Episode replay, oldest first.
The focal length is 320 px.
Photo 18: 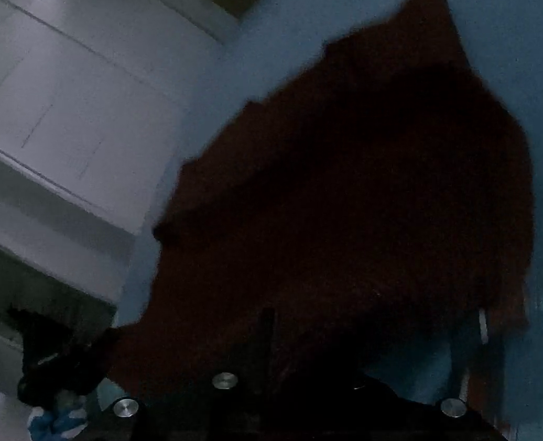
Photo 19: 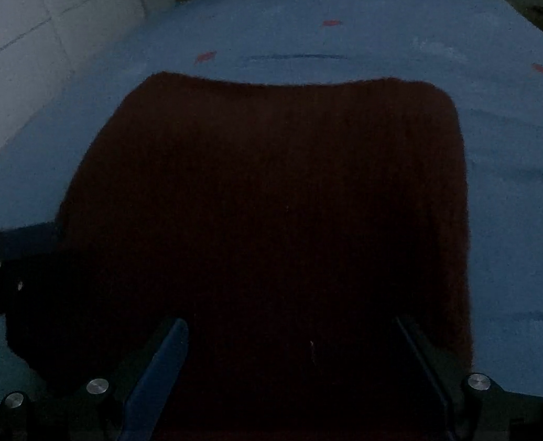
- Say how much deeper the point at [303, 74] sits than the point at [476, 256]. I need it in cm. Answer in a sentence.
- Depth difference is 21 centimeters.
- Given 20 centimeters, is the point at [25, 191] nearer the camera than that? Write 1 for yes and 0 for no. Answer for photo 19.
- 0
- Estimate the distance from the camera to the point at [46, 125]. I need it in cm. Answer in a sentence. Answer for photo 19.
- The depth is 53 centimeters.
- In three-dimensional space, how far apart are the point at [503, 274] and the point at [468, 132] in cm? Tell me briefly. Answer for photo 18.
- About 10 centimeters apart.
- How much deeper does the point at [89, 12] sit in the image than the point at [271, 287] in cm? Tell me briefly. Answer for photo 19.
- About 103 centimeters further away.
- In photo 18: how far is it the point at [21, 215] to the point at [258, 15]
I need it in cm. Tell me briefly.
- Somewhere around 159 centimeters.
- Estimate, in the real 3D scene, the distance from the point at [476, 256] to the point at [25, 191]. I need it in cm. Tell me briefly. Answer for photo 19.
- Estimated: 51 centimeters.
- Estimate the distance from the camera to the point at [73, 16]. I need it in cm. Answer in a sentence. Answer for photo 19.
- Its depth is about 111 centimeters.
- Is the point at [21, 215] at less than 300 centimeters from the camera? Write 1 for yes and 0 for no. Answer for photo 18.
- 1
